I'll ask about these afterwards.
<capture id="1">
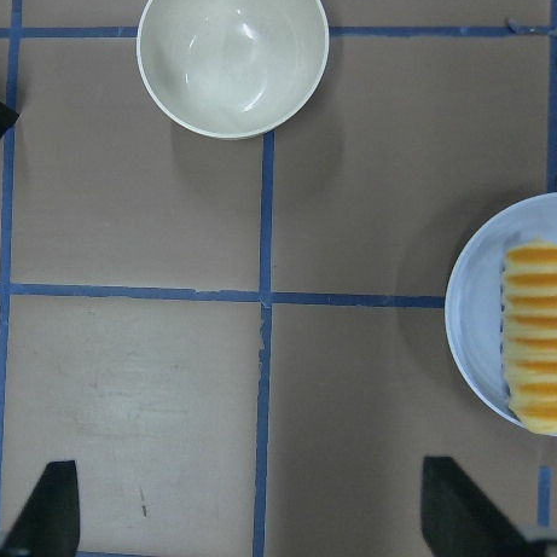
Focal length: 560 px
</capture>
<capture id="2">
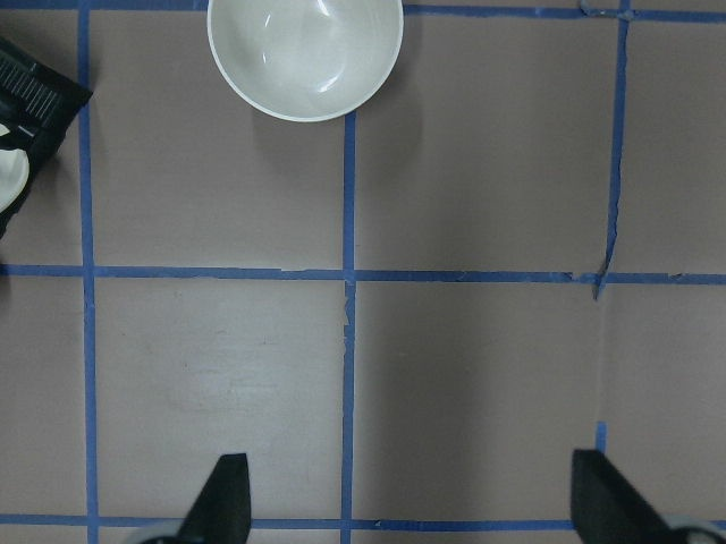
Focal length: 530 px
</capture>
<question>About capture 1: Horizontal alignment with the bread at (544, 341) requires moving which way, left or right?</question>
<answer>right</answer>
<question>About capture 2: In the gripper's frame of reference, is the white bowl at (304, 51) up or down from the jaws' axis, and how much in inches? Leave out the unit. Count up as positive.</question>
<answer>+8.6</answer>
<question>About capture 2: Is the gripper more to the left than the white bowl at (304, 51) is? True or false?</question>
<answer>False.</answer>
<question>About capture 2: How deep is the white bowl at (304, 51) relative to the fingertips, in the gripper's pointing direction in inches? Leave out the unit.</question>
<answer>13.0</answer>
